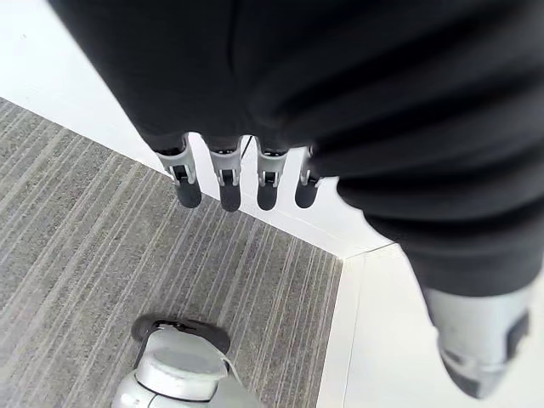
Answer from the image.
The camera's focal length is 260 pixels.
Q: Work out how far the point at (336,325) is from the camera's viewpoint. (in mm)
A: 652 mm or so.
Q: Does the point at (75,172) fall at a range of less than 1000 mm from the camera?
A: Yep.
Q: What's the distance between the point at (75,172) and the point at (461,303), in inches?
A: Roughly 27.7 in.
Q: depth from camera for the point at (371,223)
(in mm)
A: Estimated at 84 mm.
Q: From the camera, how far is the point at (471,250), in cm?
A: Around 6.7 cm.
